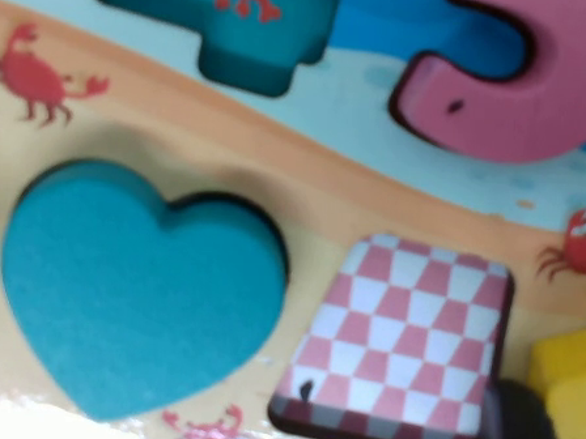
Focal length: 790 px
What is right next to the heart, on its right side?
A checked, four-sided piece is to the right of the heart.
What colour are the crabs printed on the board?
Red
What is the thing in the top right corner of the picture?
A pink curved piece, like a number
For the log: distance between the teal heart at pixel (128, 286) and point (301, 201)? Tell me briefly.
distance from the teal heart at pixel (128, 286) to point (301, 201) is roughly 23 millimeters
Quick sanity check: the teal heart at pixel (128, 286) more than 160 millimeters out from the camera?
No
